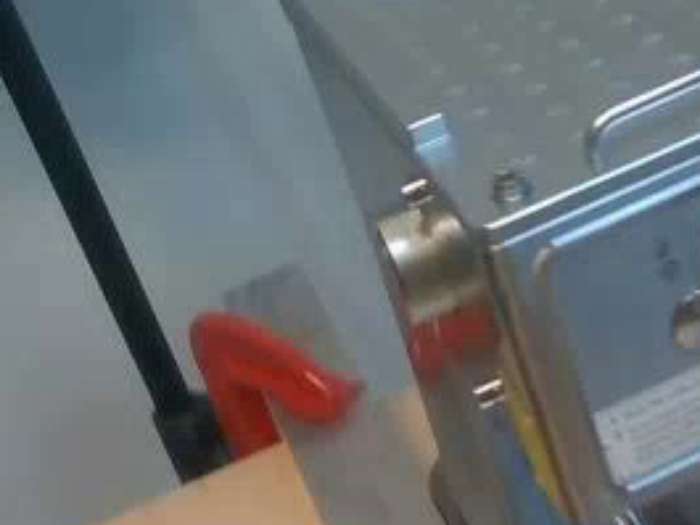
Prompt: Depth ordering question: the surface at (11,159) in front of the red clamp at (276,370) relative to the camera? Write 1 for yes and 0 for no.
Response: 0

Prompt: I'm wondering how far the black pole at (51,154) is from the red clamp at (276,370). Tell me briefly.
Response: 305 mm

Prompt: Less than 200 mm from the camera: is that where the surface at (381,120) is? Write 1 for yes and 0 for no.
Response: 0

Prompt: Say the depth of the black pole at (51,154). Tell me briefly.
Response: Somewhere near 1058 mm.

